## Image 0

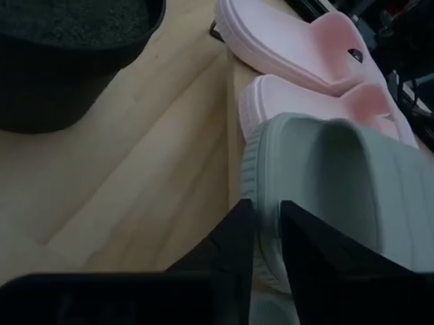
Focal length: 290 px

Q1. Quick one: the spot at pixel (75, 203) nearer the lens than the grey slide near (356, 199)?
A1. Nope.

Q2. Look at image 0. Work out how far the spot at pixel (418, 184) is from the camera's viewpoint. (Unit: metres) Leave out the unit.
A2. 0.156

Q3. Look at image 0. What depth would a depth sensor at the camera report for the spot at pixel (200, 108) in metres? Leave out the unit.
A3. 0.288

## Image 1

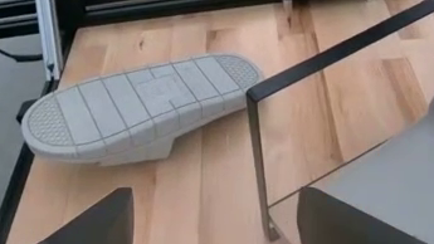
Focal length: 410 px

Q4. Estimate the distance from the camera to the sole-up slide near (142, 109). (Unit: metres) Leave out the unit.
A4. 0.392

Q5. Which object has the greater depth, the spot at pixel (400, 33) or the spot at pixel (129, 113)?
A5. spot at pixel (400, 33)

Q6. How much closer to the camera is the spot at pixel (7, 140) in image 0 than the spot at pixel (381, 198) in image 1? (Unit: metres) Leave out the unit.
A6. 0.102

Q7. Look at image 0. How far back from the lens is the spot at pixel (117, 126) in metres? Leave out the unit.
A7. 0.232

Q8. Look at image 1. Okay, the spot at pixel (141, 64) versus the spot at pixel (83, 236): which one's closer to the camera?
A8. spot at pixel (83, 236)

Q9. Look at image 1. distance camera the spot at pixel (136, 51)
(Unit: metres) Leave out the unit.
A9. 0.548

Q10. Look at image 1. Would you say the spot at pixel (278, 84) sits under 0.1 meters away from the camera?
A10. Nope.

